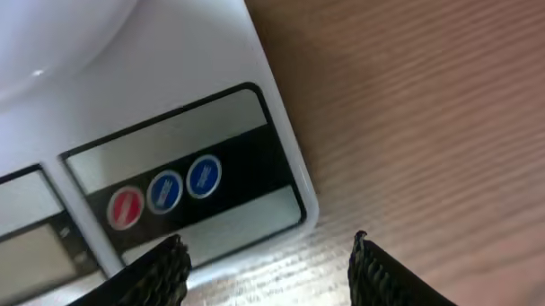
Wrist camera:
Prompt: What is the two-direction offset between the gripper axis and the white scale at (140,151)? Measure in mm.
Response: Move 42mm left and 32mm up.

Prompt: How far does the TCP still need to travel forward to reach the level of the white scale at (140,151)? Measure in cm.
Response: Close to 1.5cm.

